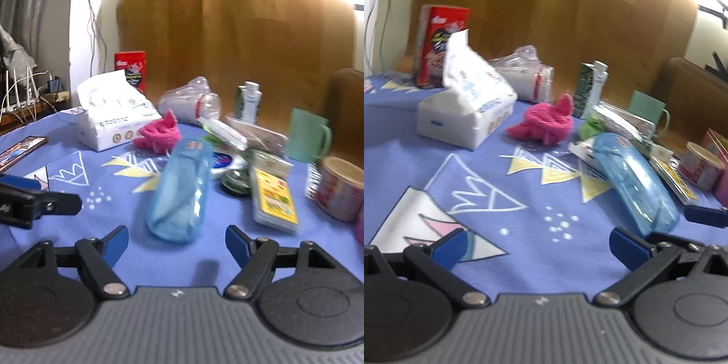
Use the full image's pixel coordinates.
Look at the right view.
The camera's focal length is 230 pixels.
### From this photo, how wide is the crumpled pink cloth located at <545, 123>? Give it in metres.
0.062 m

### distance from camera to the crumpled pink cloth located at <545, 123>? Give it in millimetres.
284 mm

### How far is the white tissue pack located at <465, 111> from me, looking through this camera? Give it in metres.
0.233 m

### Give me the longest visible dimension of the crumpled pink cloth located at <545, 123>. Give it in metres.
0.091 m

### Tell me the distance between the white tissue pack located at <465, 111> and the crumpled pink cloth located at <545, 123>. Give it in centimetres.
10.1 cm

